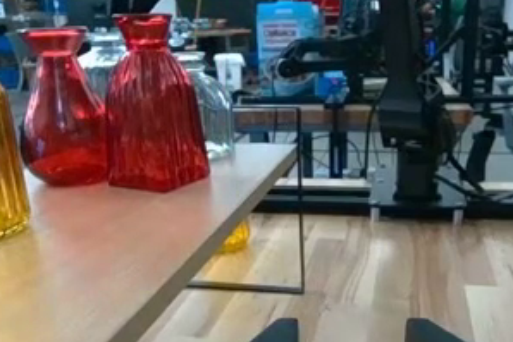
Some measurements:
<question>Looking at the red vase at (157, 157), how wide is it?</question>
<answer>5.7 centimeters.</answer>
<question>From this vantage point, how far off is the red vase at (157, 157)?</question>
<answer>36.5 centimeters.</answer>
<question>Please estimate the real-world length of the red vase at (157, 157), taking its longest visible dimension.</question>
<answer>11.1 centimeters.</answer>
